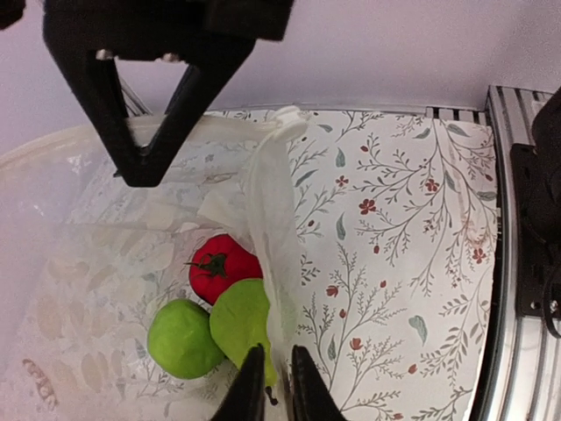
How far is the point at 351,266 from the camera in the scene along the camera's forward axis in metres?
0.284

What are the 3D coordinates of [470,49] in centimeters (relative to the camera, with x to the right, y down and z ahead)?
(25.3, -20.7, 30.1)

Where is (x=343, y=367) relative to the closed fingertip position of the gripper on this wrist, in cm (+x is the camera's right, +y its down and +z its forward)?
(5.8, 9.2, 14.3)

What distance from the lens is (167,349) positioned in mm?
210

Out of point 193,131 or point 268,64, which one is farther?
point 268,64

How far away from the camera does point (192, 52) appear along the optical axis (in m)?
0.077

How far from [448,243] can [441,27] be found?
10.50 inches

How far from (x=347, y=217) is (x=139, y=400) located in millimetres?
322

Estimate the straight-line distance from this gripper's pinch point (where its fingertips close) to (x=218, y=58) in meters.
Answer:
0.099

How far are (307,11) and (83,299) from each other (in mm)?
519

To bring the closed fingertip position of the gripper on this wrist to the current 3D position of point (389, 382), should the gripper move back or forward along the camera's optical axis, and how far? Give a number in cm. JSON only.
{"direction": "forward", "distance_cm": 12.1}

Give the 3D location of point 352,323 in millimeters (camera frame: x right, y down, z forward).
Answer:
(69, 107, 255)

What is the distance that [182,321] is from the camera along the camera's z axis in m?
0.217

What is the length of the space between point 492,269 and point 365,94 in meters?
0.317

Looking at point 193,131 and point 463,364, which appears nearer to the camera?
point 193,131

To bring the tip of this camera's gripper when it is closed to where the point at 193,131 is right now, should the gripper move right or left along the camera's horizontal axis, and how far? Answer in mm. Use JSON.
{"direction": "left", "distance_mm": 34}

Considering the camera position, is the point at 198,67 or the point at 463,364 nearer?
the point at 198,67

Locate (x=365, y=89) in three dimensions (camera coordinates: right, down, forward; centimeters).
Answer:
(13.4, -18.0, 42.2)

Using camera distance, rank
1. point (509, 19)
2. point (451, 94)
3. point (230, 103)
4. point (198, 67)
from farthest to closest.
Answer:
point (230, 103) → point (451, 94) → point (509, 19) → point (198, 67)

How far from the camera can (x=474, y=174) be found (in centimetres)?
28.3

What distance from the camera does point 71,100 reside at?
50.3 cm

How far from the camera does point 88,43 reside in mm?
63

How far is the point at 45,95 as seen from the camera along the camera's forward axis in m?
0.444

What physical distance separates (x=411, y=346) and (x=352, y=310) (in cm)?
6.5

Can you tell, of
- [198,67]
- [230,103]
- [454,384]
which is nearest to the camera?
[198,67]

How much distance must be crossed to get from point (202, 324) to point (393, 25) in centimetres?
39.7

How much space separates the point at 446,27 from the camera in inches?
11.37
